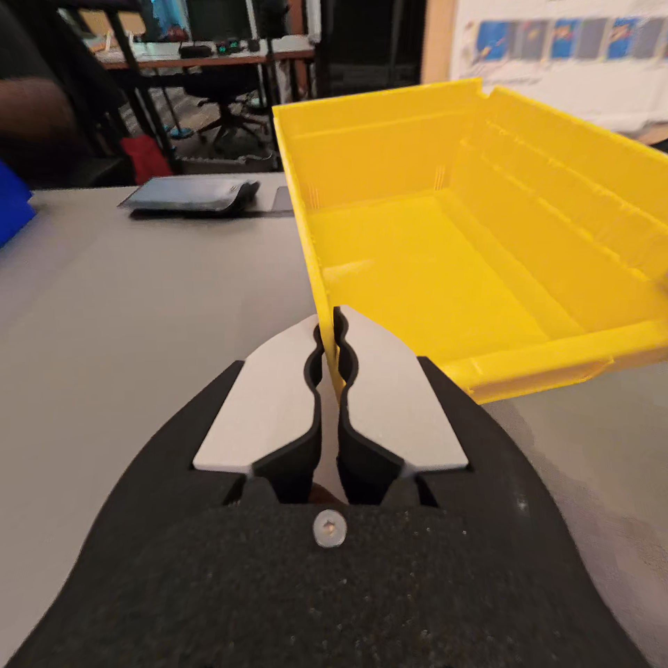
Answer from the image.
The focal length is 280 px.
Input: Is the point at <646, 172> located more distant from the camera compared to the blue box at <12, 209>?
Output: no
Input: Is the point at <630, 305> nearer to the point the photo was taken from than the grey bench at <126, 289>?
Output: yes
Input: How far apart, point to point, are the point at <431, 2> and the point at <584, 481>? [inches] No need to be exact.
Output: 20
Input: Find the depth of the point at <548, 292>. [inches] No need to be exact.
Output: 9
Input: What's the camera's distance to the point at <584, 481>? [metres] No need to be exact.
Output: 0.22
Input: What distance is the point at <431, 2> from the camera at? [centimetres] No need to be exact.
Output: 31
